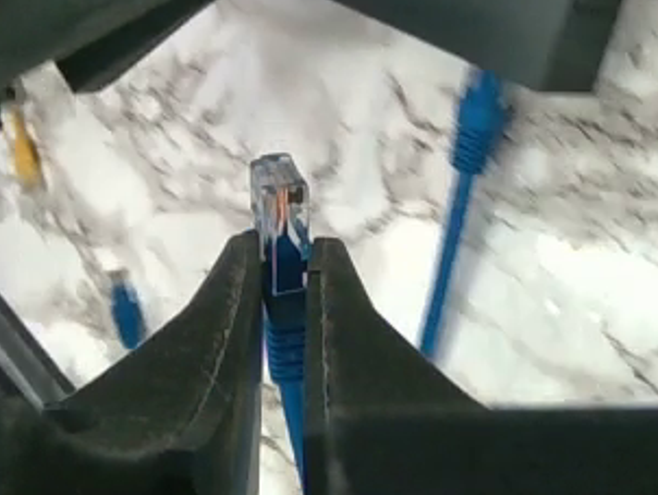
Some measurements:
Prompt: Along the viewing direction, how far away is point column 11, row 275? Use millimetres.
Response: 615

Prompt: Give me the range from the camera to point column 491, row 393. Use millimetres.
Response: 278

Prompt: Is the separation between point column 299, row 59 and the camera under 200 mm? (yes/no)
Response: no

